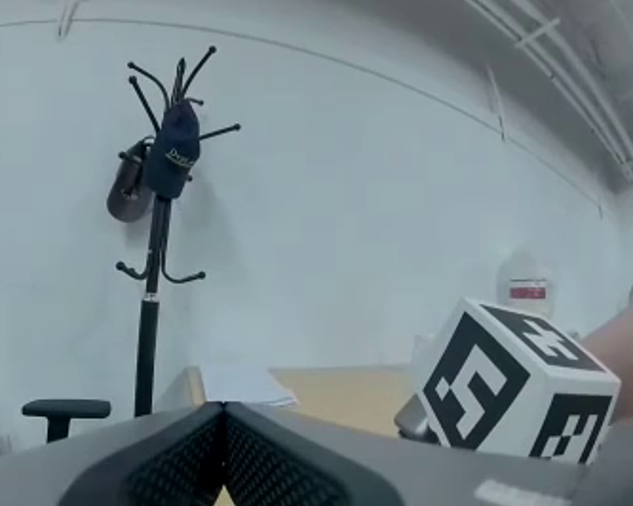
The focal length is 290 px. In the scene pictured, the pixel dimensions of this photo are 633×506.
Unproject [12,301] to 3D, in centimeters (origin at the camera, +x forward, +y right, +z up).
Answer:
(55.7, -92.8, -14.8)

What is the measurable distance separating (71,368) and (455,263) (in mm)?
1671

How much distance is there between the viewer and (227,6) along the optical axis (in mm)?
1076

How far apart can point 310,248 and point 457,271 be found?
2.671ft

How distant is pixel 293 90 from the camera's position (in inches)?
45.06

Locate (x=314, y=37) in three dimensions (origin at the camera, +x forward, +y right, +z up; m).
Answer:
(1.264, 0.053, 1.047)

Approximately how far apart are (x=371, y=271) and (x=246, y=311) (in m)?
0.535

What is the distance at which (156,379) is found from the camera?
758 millimetres

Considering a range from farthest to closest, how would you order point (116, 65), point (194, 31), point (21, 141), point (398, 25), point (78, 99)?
point (398, 25), point (194, 31), point (116, 65), point (78, 99), point (21, 141)

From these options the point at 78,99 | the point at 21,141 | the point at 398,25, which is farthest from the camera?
the point at 398,25

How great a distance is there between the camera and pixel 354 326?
1.123 meters

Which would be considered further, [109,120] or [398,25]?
[398,25]

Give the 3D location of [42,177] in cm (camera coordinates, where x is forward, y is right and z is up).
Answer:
(64.7, -87.1, 27.4)

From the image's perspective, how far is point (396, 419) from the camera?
159 millimetres

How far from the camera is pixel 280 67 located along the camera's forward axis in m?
1.136

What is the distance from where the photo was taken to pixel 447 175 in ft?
4.943

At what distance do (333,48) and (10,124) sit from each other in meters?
1.453

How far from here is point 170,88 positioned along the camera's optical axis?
89.9 cm

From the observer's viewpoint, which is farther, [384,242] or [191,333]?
[384,242]

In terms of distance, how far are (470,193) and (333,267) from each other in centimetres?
99.3

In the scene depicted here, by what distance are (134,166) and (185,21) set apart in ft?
2.576

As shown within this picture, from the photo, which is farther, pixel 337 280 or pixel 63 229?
pixel 337 280

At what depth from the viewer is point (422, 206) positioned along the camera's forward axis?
1380 mm
